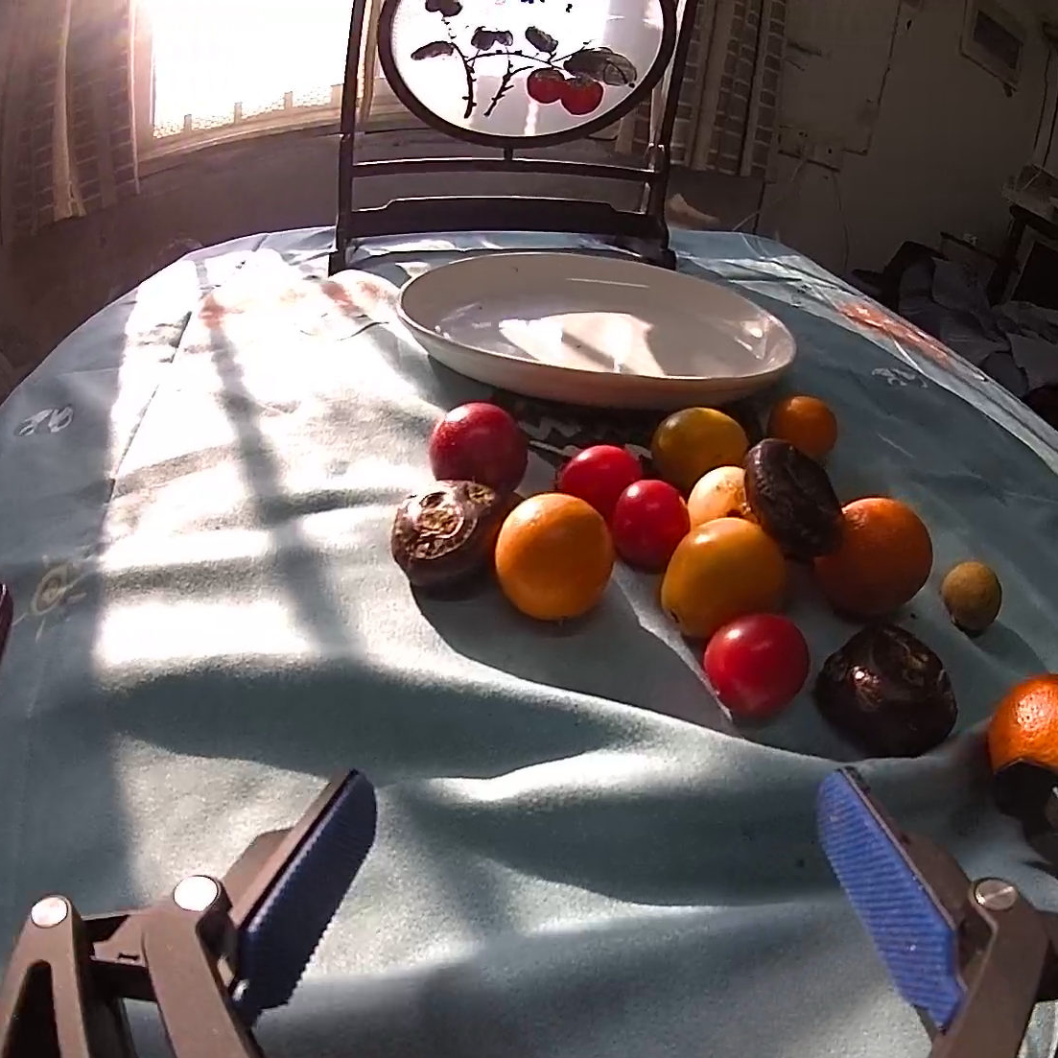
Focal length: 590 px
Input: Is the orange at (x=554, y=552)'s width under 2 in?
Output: yes
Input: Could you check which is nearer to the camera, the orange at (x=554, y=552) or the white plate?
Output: the orange
